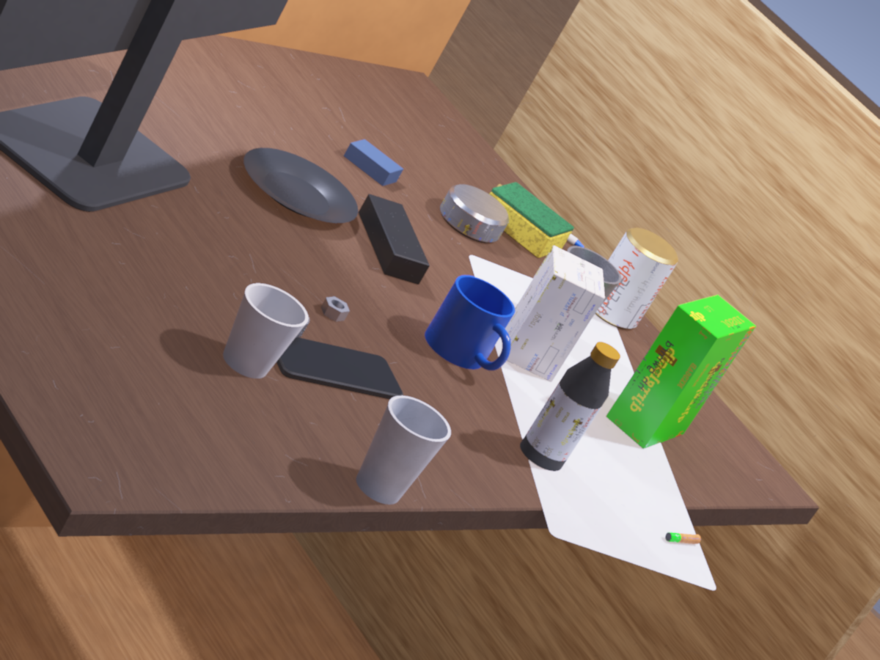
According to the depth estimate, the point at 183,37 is 2.39m from the camera.
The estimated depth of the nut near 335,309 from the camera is 2.34m.
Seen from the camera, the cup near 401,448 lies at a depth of 2.05m.
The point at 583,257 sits 2.59m from the camera.
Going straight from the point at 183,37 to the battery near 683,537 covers 0.77m.
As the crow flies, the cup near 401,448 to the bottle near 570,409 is 0.28m.
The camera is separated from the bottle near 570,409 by 2.27m.
